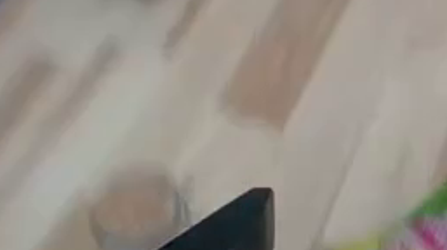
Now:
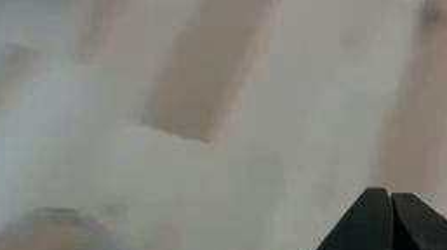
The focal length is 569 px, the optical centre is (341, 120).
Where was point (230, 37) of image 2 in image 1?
[305, 38]
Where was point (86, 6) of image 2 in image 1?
[175, 8]
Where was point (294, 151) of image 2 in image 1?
[363, 142]
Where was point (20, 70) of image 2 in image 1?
[114, 61]
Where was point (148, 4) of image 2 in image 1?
[231, 8]
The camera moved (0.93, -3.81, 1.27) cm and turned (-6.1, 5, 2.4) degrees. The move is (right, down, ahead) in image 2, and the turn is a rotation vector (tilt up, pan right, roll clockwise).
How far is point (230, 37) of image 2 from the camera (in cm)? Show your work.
Same point in image 1: (305, 38)
Lens distortion: small
Without the rotation = (305, 38) rotated by (6.1, -5, -2.4) degrees = (249, -23)
Disparity in y = -23 - 37 = -60 px
Pixels from centre = -23 - 120 = -143 px
Depth = (focal length · move down - pixels from centre · move ahead) / disparity = (569 · (-3.81) - (-143) · 1.27) / (-60) = (-2167.89 - (-181.61)) / (-60) = -1986.28 / (-60) = 33.1 cm
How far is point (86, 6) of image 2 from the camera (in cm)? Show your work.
Same point in image 1: (175, 8)
Lens distortion: small
Without the rotation = (175, 8) rotated by (6.1, -5, -2.4) degrees = (108, -52)
Disparity in y = -52 - 6 = -58 px
Pixels from centre = -52 - 120 = -172 px
Depth = (focal length · move down - pixels from centre · move ahead) / disparity = (569 · (-3.81) - (-172) · 1.27) / (-58) = (-2167.89 - (-218.44)) / (-58) = -1949.45 / (-58) = 33.6 cm
